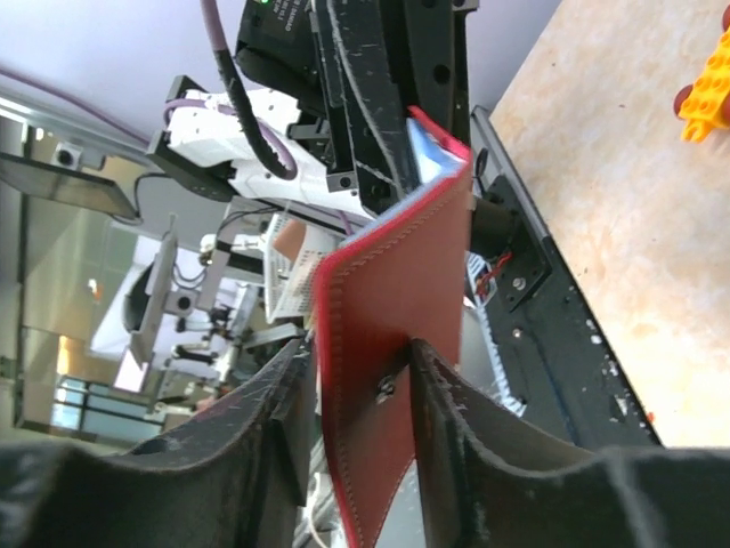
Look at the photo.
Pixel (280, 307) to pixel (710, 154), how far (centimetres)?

Looks like 83.5 centimetres.

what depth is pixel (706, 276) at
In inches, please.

I'd say 13.2 inches.

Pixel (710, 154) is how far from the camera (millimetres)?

About 362 millimetres from the camera.

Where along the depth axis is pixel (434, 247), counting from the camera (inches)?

5.4 inches or so.

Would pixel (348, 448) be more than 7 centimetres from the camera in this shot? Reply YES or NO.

YES

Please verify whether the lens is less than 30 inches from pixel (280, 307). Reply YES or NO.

NO

